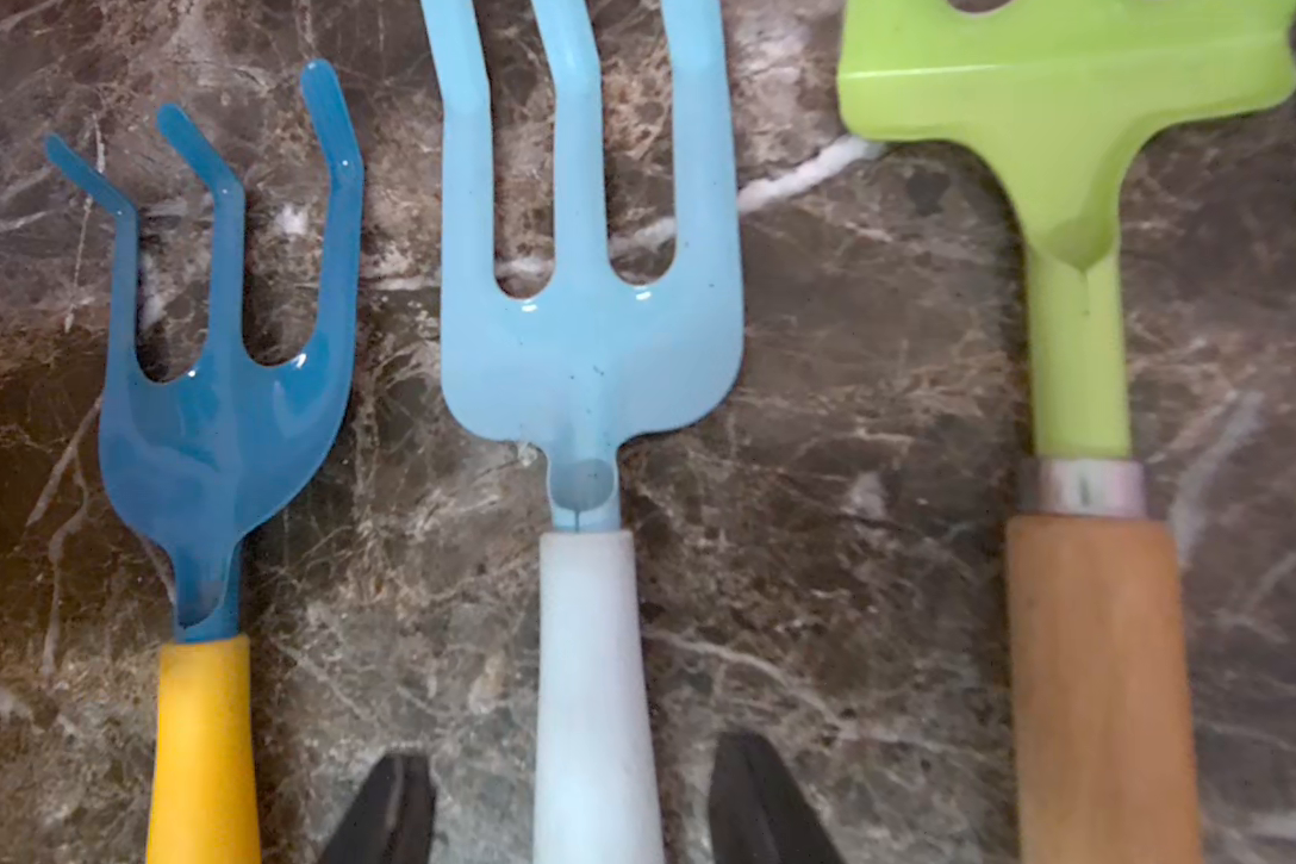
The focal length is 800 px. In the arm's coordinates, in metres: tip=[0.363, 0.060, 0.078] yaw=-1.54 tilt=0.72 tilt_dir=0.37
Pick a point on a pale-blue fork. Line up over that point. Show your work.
Pale-blue fork: pixel (591, 358)
Where the gripper would land: (661, 713)
Error right in the picture ≈ -0.012 m
Error up in the picture ≈ 0.061 m
Picture right, in the arm's axes = (cos(yaw), sin(yaw)) = (cos(-1.54), sin(-1.54)) = (0.031, -1.000)
Picture up, in the arm's axes = (-sin(yaw), cos(yaw)) = (1.000, 0.031)
Move = error right × picture right + error up × picture up = -0.012 × (0.031, -1.000) + 0.061 × (1.000, 0.031) = (0.061, 0.014) m
Goal = tip + move = (0.363, 0.060) + (0.061, 0.014) = (0.424, 0.074) m
Distance to move = √(0.061² + 0.014²) = 0.063 m
Lined up before the move (within 0.02 m)? 0.063 ≥ 0.02, so no
